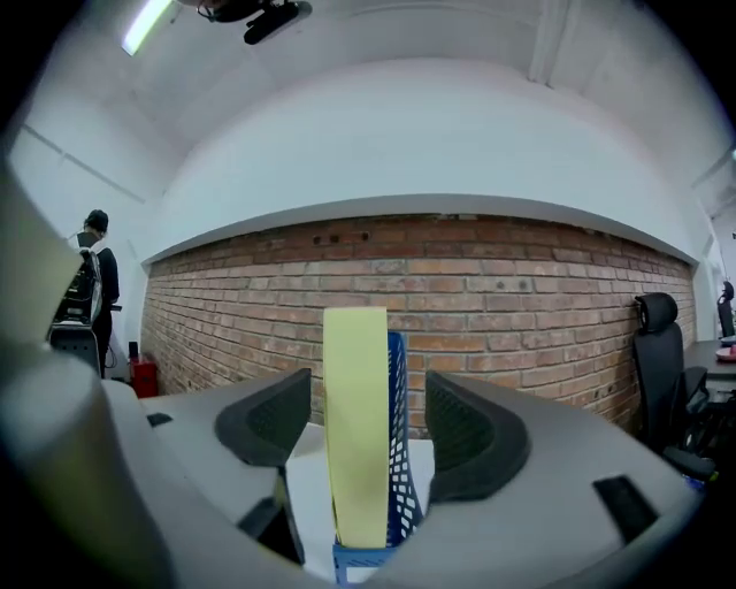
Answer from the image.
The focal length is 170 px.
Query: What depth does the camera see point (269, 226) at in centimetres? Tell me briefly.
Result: Looks like 62.0 centimeters.
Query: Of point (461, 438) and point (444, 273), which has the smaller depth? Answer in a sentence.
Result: Point (461, 438) is in front.
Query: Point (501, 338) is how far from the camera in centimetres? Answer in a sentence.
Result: It's roughly 43.4 centimeters from the lens.
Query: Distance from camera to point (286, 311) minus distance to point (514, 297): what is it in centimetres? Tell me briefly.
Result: Close to 14.9 centimeters.
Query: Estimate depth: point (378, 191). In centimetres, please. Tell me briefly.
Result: About 45.1 centimeters.
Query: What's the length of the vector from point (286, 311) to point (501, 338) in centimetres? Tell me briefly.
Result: Approximately 71.3 centimeters.
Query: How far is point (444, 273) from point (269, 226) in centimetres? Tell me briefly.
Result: Just about 67.3 centimeters.
